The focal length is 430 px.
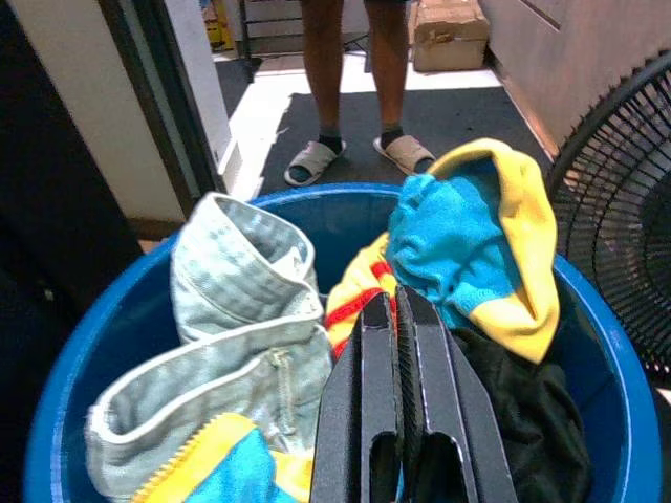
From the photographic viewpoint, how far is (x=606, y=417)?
0.23 m

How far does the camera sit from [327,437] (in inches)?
2.75

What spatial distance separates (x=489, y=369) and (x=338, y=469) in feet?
0.68

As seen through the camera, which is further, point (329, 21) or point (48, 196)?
point (329, 21)

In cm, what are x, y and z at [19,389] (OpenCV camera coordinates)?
(-17.3, 7.5, 23.5)

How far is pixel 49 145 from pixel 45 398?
0.536 ft

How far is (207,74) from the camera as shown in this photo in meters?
1.20

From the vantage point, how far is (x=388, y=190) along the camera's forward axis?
0.35m

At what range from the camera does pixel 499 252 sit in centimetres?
29.8

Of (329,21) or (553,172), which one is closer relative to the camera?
(553,172)

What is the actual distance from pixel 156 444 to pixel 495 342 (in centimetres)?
20.2

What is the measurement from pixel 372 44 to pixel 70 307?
1.16 m

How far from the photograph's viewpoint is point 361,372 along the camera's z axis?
0.08m

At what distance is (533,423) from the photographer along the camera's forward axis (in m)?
0.22

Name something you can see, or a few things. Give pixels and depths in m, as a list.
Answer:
- blue bucket (73,367): 0.236 m
- pale green checked garment (246,315): 0.270 m
- black garment (529,410): 0.227 m

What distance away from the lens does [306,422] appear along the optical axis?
26.4 cm

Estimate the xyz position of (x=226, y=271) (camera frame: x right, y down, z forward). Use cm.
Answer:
(-6.7, 1.2, 26.1)

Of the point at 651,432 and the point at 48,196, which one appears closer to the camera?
the point at 651,432
